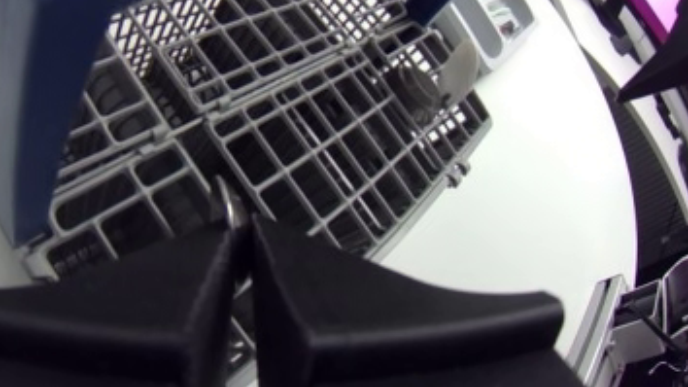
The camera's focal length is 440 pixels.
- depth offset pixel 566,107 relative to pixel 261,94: 48.2 centimetres
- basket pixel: 282,129
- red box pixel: red box not visible
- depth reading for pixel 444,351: 4.3 centimetres
